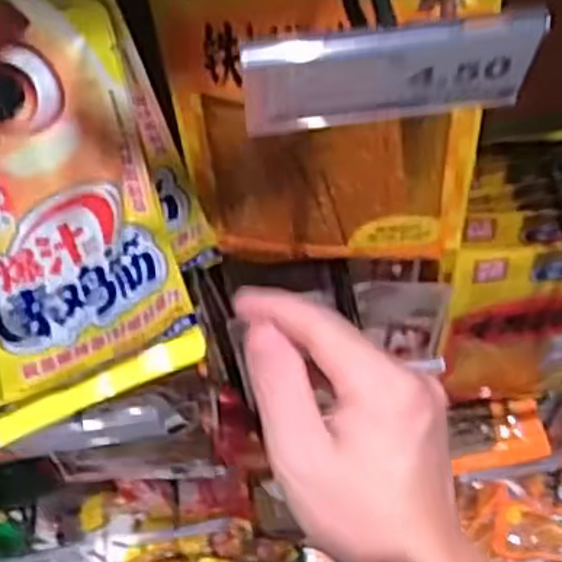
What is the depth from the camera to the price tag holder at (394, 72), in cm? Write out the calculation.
Opposite edges: (242, 92), (537, 52)
Physical span across the line of sight ≈ 10.1 cm
Span in pixels = √((537 - 242)² + (92 - 52)²) = 298 px
Focal length ≈ 860 px
Depth = focal length × physical span / span in pixels = 860 × 10.1 / 298 = 29.1 cm
